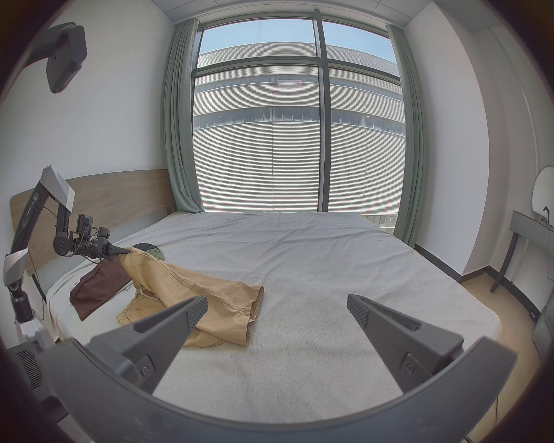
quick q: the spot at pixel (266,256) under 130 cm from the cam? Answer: yes
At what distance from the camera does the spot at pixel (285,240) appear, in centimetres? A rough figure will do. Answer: 83 cm
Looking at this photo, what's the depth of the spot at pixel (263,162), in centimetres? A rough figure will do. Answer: 147 cm
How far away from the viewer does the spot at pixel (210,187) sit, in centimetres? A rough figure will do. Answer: 151 cm
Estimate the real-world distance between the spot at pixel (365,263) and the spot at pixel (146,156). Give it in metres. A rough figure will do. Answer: 1.87 m
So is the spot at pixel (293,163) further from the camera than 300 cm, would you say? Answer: no
